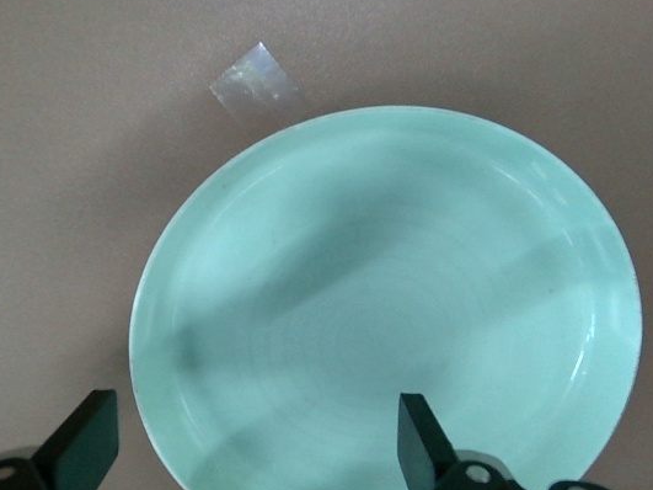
Operator check: the green plate @ 384,317 left or right of TCP? Reply in plain English. In the photo, the green plate @ 384,317 is found to the right of the gripper.
